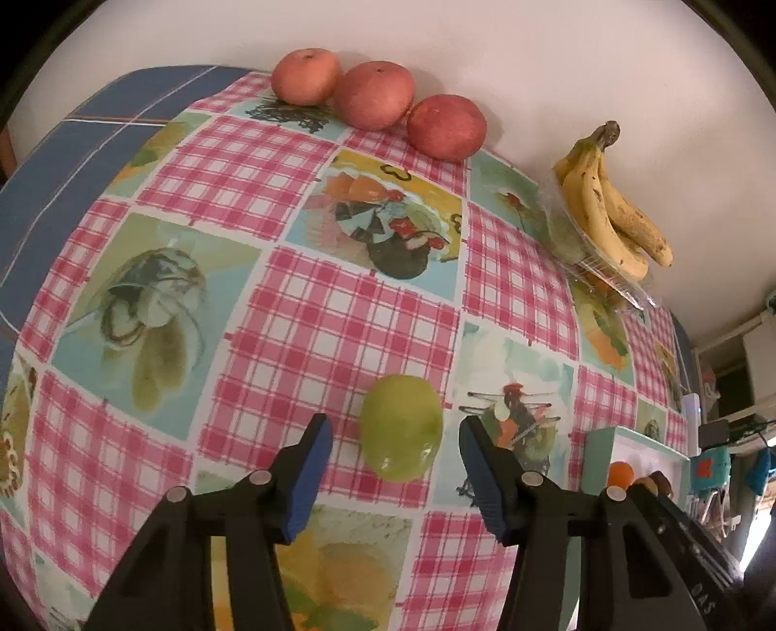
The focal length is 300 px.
[request] Let's figure out how wide the green fruit @ (402, 408) is. Report lengths in millimeters.
[reply] 36 mm
[request] the depth at the green fruit @ (402, 408)? Report lengths in millimeters.
[reply] 124 mm
